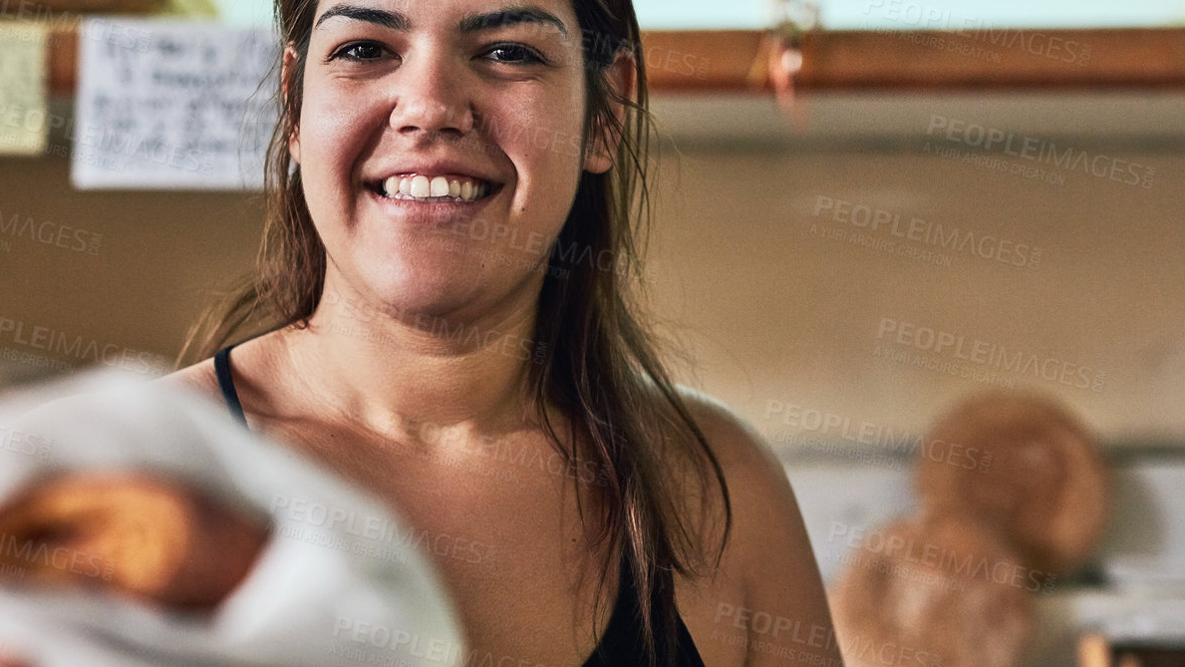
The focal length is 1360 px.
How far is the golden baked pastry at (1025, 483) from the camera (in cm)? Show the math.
Endpoints: (932, 426), (1103, 532)
True size ~ 20.1 cm
Size in the image = sqrt((1103 - 932)**2 + (532 - 426)**2) = 201 px
Depth = focal length * true size / size in the image = 1360 * 20.1 / 201 = 136.0 cm
